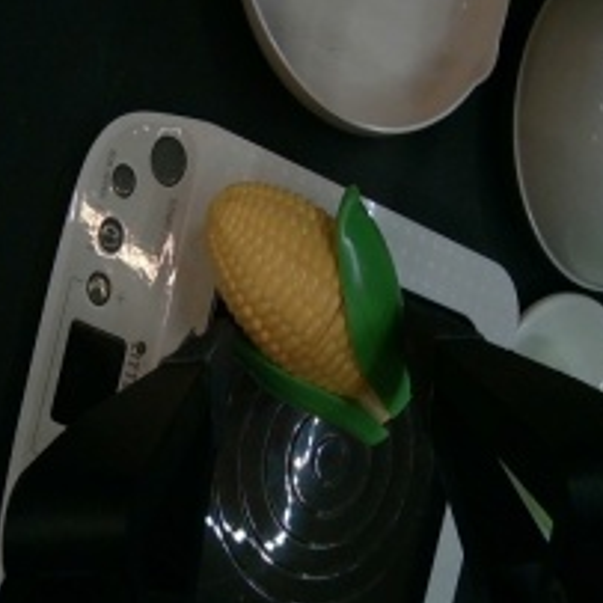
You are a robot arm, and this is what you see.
Checking point column 152, row 450 against point column 227, row 598, the one with less depth is point column 152, row 450.
In camera coordinates, point column 539, row 452 has a depth of eight centimetres.
The depth of point column 245, row 265 is thirteen centimetres.
The distance from the camera to point column 378, row 72 comes out to twenty centimetres.
